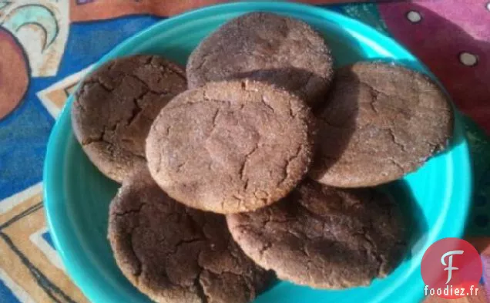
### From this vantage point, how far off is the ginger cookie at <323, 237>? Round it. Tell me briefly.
It's 31 cm away.

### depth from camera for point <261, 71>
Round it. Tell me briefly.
33 cm.

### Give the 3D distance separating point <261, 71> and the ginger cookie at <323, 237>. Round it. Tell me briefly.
My estimate is 8 cm.

